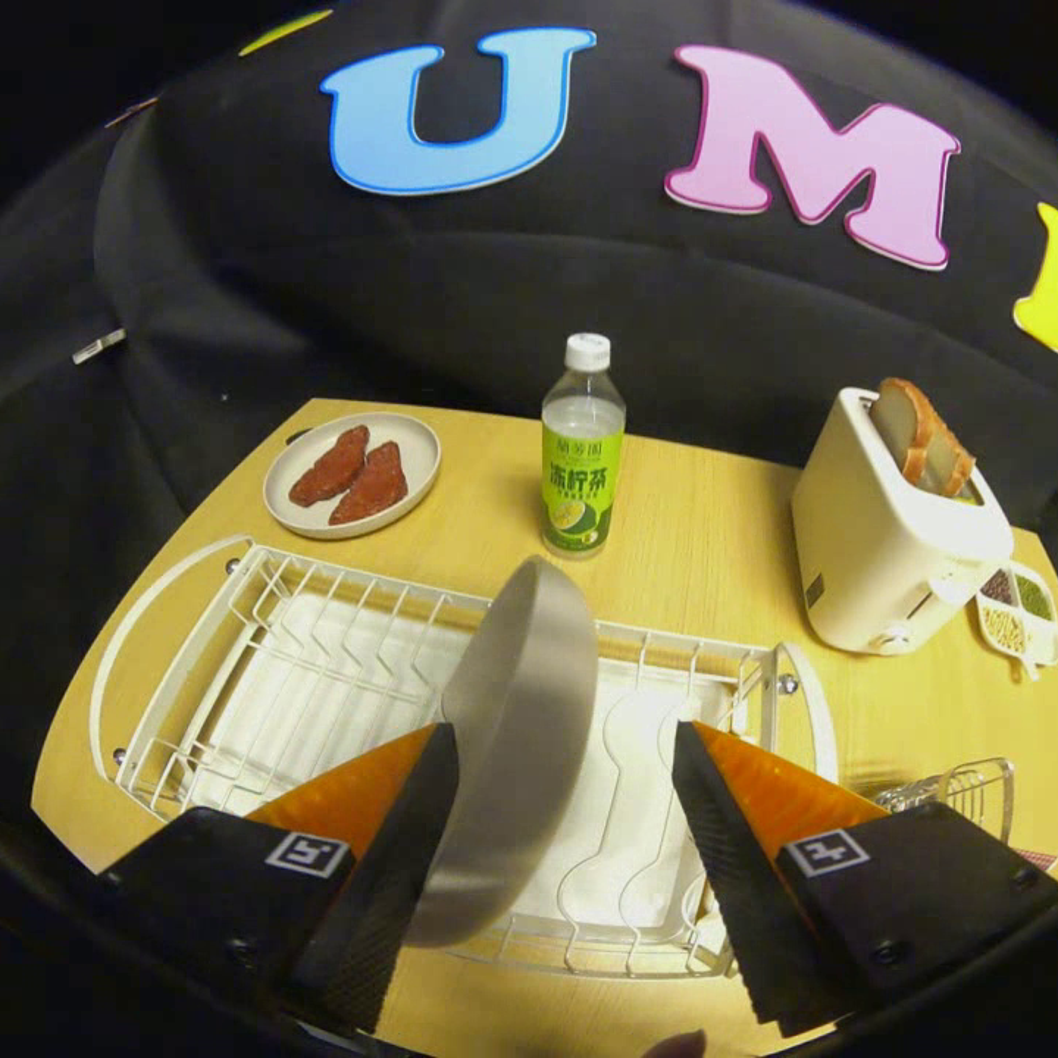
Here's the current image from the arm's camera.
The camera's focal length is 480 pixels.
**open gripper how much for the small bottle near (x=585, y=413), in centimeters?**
5.4cm

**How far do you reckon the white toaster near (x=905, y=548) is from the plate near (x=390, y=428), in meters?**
0.521m

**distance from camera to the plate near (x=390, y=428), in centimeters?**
51.2cm

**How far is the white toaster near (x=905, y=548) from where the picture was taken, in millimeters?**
259mm

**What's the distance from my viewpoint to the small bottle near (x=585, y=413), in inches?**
12.1in

